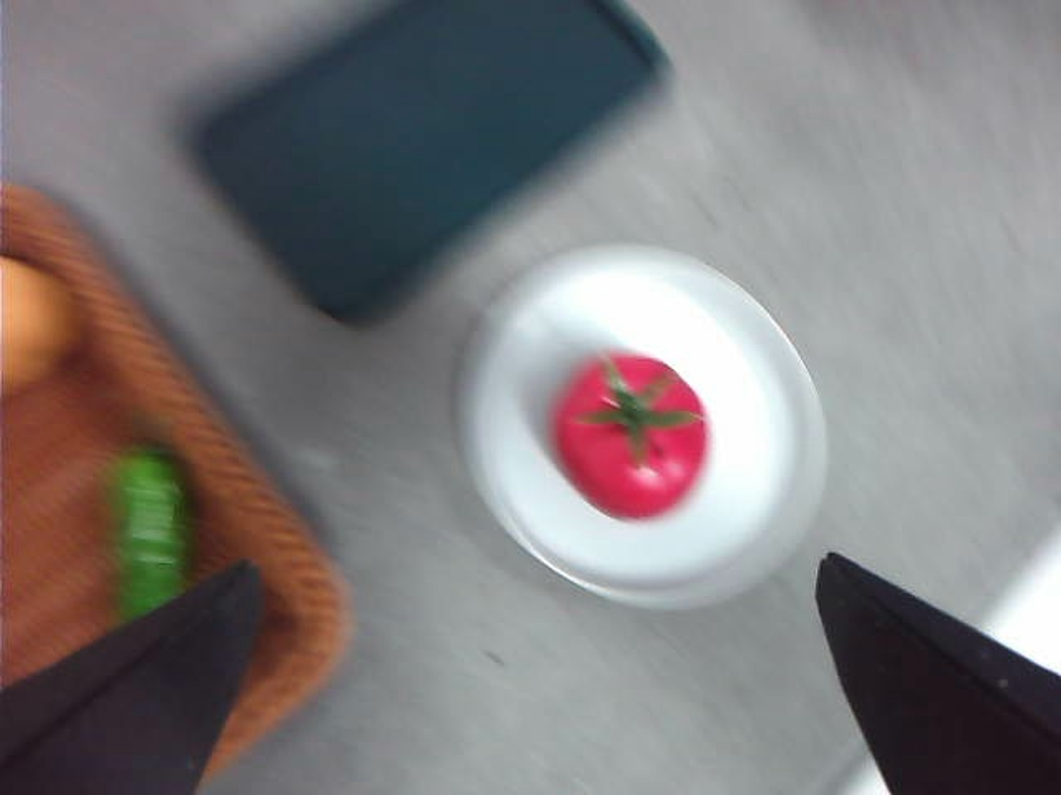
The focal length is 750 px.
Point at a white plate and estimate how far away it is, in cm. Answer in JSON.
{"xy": [654, 302], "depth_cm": 43.6}
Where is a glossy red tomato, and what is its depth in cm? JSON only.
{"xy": [627, 418], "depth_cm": 35.2}
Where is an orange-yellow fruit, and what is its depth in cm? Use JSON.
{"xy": [38, 335], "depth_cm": 36.8}
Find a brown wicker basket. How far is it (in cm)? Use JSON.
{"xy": [68, 426], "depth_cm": 39.3}
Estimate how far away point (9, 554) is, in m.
0.375
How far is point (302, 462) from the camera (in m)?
0.406
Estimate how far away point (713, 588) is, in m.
0.397
